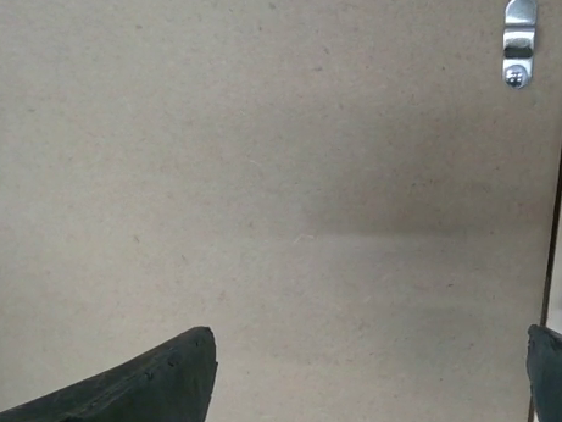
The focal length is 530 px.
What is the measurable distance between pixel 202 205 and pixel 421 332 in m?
0.097

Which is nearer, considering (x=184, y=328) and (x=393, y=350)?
(x=393, y=350)

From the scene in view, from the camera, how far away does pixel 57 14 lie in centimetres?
20.8

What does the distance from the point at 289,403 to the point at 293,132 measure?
0.396 feet

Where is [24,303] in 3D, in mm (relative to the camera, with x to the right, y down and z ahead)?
(-119, 44, 272)

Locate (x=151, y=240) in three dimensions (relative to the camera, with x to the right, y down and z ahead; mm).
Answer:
(-52, 13, 231)

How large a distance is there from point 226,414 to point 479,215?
151 mm

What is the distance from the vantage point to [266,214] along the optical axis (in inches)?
8.01

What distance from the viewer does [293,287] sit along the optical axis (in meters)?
0.210

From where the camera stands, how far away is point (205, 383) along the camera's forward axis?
0.460 ft

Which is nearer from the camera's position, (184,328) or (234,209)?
(234,209)

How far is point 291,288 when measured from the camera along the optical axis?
0.691ft

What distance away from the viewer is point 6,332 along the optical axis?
0.928 feet

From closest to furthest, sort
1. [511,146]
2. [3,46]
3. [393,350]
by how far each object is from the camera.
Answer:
1. [511,146]
2. [393,350]
3. [3,46]

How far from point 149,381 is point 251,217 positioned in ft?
0.346

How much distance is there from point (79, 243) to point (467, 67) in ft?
0.585

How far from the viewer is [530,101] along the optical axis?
0.150 meters

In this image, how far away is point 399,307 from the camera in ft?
0.638

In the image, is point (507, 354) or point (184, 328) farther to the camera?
point (184, 328)

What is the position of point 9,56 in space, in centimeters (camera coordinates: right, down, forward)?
(-10.1, -5.8, 22.5)

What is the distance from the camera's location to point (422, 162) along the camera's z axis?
171mm

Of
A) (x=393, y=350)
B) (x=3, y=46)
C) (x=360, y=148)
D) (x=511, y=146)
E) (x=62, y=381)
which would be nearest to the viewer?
(x=511, y=146)

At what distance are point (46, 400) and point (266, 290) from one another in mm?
124
